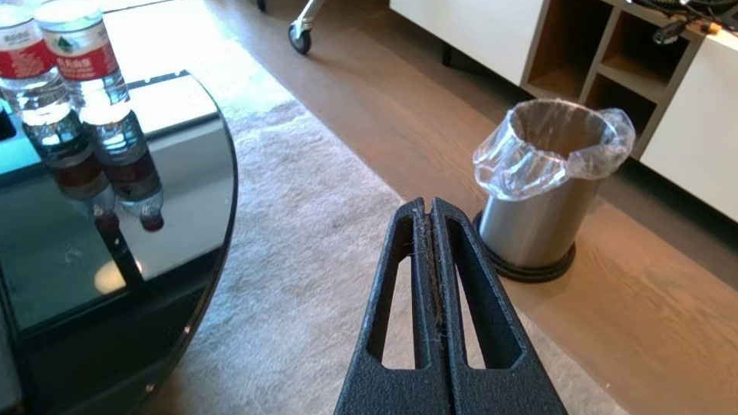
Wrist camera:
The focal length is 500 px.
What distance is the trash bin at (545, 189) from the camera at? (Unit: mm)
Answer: About 777 mm.
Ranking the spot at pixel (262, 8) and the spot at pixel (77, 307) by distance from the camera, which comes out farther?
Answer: The spot at pixel (262, 8).
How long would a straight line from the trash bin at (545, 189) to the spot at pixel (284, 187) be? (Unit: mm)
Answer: About 638 mm.
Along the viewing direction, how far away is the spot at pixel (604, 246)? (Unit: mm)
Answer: About 1103 mm.
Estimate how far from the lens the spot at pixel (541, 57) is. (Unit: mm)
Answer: About 1330 mm.
